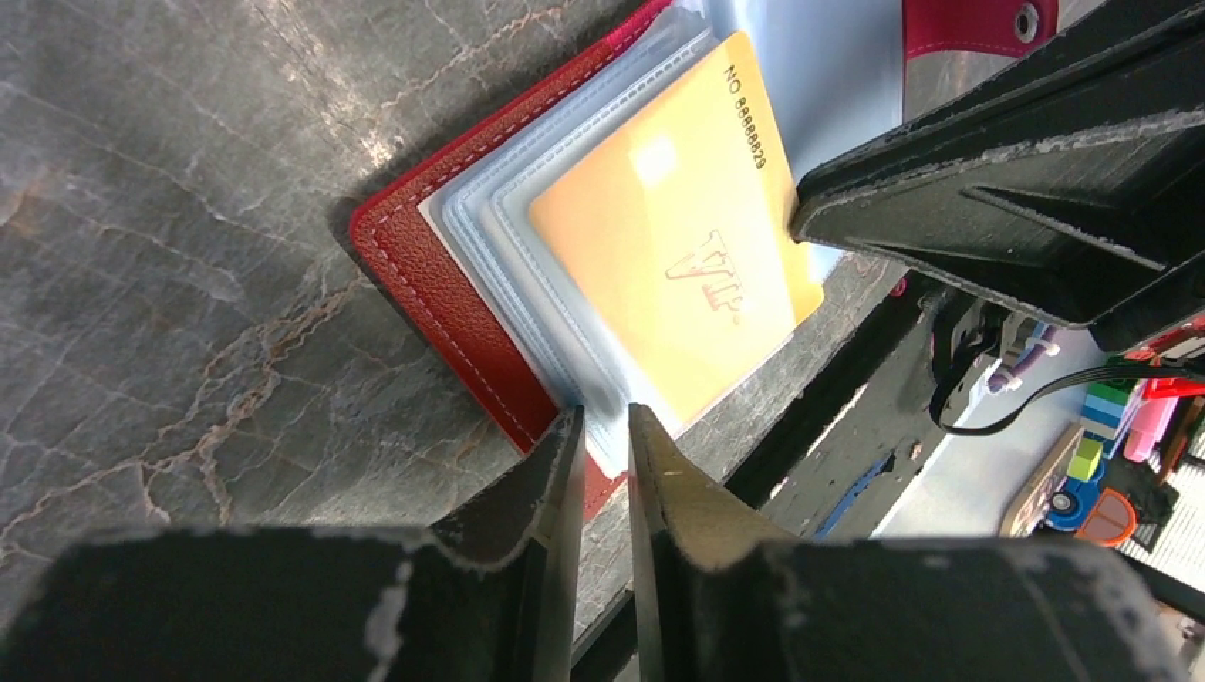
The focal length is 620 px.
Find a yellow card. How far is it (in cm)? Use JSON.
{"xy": [658, 220], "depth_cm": 12.8}
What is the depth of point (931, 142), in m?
0.132
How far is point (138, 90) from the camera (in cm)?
8.0
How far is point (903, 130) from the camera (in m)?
0.136
